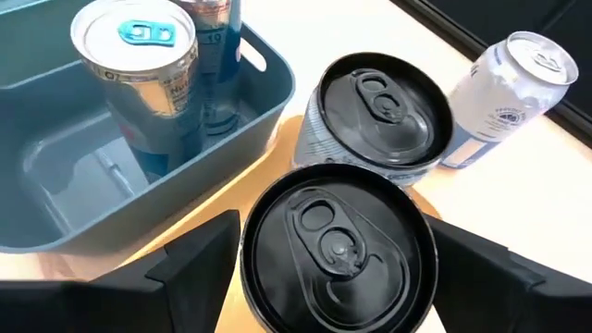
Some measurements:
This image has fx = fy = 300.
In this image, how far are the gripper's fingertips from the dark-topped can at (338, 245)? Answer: Looks like 1.3 inches.
